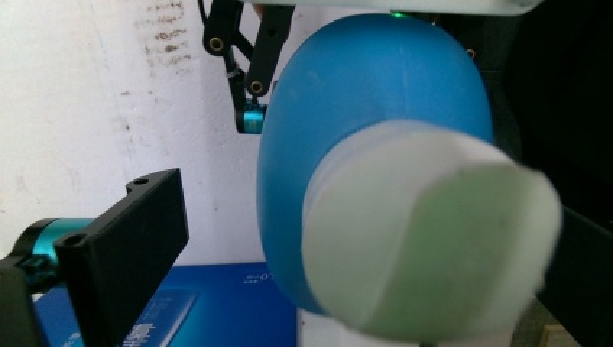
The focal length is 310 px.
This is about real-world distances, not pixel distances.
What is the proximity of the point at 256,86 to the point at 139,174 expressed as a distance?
0.756ft

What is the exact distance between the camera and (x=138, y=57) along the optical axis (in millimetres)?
283

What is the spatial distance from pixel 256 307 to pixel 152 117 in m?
0.200

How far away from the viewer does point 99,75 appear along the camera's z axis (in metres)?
0.286

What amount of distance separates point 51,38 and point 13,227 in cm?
19.9

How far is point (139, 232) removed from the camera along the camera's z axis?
2.97 inches

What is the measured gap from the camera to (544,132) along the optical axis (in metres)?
0.307

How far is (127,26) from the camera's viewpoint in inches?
10.85

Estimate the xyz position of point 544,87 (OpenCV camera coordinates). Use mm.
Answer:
(233, -84, 305)

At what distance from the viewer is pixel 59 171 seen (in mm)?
309

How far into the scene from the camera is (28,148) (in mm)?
302

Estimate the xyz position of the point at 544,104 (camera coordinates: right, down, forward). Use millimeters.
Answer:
(233, -68, 305)

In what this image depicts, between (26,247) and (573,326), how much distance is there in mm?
124

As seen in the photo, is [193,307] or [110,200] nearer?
[193,307]

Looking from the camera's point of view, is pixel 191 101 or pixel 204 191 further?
pixel 204 191

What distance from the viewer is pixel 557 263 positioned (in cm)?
7.4

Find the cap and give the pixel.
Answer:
(434,239)

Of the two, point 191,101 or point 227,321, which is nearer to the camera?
point 227,321
